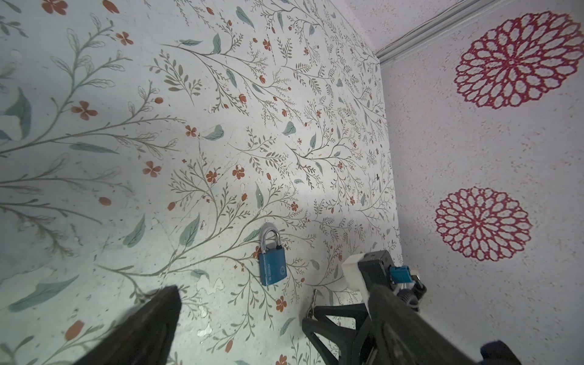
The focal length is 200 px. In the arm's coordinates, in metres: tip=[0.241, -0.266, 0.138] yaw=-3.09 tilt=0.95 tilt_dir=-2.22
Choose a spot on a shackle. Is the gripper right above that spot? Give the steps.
Shackle: pixel (262, 238)
Going straight down, the gripper lands at: (176, 263)
Gap right in the image ≈ 0.096 m
Gap up in the image ≈ 0.017 m
Image right, in the arm's axes = (cos(yaw), sin(yaw)) = (cos(-3.09), sin(-3.09)) = (-0.999, -0.052)
Image up, in the arm's axes = (-sin(yaw), cos(yaw)) = (0.052, -0.999)
Move = gap right * image right + gap up * image up = 0.096 * (-0.999, -0.052) + 0.017 * (0.052, -0.999) = (-0.095, -0.022) m
New position = tip + move = (0.241, -0.266) + (-0.095, -0.022) = (0.146, -0.288) m
Distance to move = sqrt((-0.095)^2 + (-0.022)^2) = 0.098 m
Lined up (within 0.02 m)? 0.098 >= 0.02, so no
